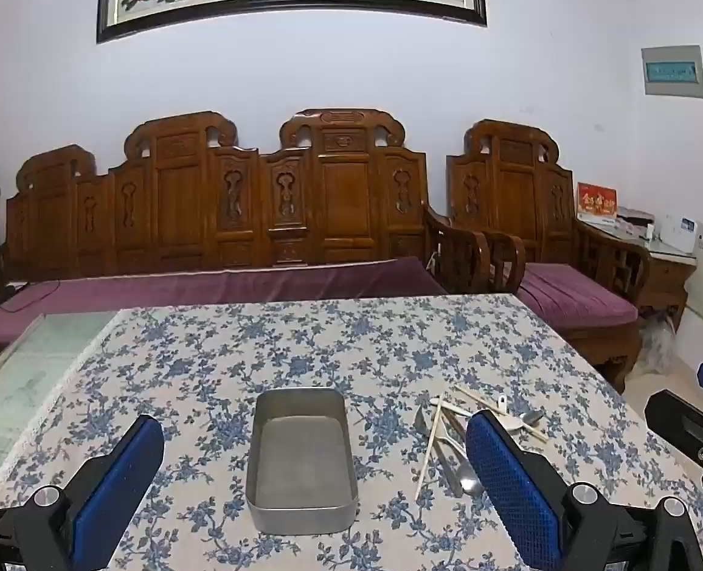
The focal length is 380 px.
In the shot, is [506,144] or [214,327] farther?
[506,144]

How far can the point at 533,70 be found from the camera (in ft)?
4.788

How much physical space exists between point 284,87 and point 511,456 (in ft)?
5.280

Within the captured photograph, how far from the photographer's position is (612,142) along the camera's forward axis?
5.225ft

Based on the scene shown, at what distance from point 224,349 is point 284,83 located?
47.35 inches

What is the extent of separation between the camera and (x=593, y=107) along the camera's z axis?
153.3 centimetres

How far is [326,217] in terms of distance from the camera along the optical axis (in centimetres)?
151.6

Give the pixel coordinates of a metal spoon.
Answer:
(467, 483)

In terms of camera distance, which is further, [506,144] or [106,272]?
[506,144]

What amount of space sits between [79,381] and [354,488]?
0.554 meters

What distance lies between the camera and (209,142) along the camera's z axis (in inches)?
56.04

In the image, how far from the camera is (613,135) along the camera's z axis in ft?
5.198

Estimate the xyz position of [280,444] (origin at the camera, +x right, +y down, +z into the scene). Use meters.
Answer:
(-0.094, 0.217, 0.472)

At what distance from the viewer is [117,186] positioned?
1.387 meters

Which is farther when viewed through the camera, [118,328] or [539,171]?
[539,171]

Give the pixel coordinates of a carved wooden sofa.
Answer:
(224, 213)

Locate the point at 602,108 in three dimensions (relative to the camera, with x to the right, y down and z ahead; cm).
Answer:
(138.9, -97.9, 153.7)

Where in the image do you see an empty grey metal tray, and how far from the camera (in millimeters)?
[302,516], 327 millimeters

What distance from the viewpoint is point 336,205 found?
59.70 inches

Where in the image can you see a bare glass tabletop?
(10, 395)

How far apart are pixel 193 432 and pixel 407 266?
112.5cm
